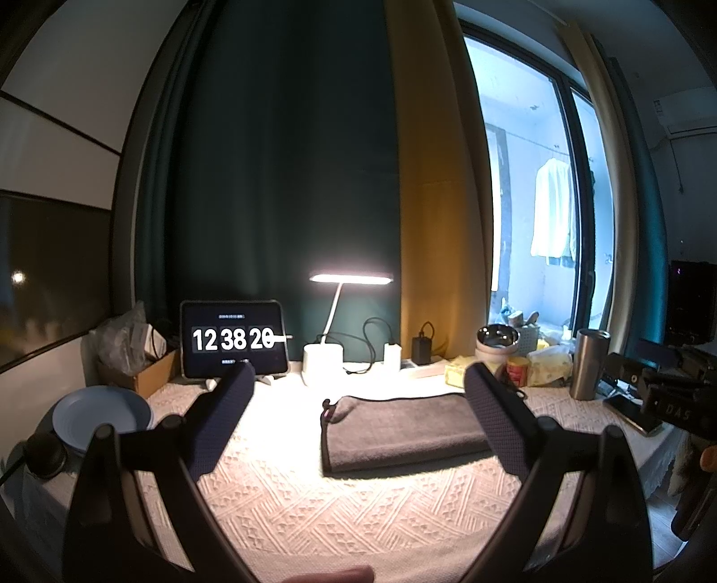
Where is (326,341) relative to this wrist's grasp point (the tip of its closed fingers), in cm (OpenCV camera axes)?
(-7.3, 9.7, 55.2)

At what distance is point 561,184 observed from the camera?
152.4 cm

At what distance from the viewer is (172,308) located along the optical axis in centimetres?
60.2

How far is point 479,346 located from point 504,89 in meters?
2.755

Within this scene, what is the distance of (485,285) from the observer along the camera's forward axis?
71.2 cm

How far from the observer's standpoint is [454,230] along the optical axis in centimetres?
66.0

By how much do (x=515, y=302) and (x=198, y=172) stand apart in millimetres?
2716

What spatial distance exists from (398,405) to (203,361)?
421mm

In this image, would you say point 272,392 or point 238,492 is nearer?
point 238,492

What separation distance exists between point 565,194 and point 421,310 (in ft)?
5.752

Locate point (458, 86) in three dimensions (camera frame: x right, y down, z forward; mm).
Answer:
(291, -574, 578)

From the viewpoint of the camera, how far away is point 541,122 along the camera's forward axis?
188.1cm

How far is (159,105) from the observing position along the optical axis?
449 mm

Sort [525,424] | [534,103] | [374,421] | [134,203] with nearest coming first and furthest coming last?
[525,424]
[374,421]
[134,203]
[534,103]

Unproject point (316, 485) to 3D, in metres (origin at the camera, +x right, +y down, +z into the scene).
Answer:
(-0.050, 0.251, 0.284)

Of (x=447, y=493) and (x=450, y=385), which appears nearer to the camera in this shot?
(x=447, y=493)

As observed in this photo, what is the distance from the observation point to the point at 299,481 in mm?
287

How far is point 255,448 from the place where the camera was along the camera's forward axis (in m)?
0.343

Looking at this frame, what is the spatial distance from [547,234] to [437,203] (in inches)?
66.20

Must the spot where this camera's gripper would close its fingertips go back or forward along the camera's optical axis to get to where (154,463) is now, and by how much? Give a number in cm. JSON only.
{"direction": "back", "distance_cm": 8.1}

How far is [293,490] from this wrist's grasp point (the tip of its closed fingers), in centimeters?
27.0

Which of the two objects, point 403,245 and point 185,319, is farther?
point 403,245

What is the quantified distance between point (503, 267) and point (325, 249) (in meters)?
2.258

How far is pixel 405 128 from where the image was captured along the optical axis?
0.629m

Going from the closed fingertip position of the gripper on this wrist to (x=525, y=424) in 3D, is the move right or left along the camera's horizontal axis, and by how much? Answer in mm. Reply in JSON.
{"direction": "right", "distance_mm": 53}

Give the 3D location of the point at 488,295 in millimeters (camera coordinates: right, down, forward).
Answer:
(380, 16, 724)

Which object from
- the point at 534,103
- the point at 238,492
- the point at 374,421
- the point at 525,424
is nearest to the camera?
the point at 525,424
